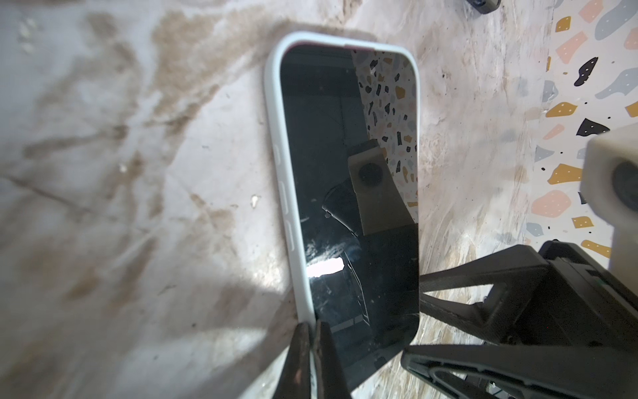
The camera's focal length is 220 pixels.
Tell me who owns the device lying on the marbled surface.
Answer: The photo can't show who owns it.
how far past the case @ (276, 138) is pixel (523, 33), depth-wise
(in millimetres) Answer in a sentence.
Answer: Taking the case @ (276, 138) as the reference, pixel (523, 33) is farther away by 196 mm.
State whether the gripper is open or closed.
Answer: Open, around the phone's end
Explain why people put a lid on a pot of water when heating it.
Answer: A lid traps heat and steam, so the water comes to the boil faster.
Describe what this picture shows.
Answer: A phone with a dark, glossy screen and a pale edge lies on a brown-and-white marbled surface, with black gripper fingers at one end and a colourful terrazzo pattern off to the side.
